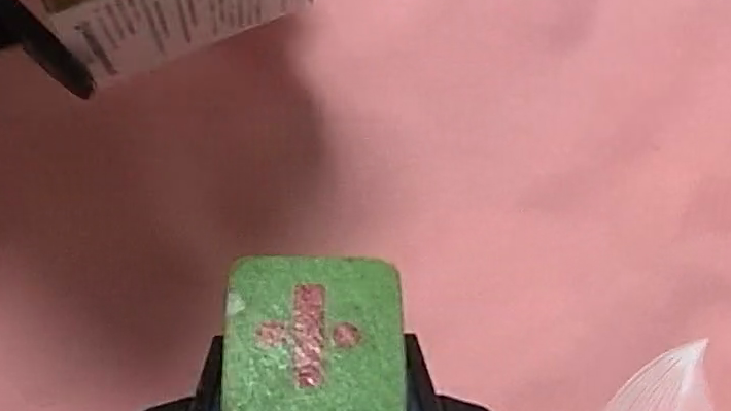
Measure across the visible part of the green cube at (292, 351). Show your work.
True span ≈ 2.8 cm
Endpoints: (224, 350), (403, 353)
Span in pixels = √((403 - 224)² + (353 - 350)²) = 179 px
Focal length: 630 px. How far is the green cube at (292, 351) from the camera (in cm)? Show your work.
Depth = focal length × true span / span in pixels = 630 × 2.8 / 179 = 9.9 cm
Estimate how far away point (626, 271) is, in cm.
15.6
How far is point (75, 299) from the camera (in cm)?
14.8
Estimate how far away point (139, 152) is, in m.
0.160
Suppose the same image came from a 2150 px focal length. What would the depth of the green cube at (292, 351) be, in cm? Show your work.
Depth = focal length × true span / span in pixels = 2150 × 2.8 / 179 = 33.6 cm
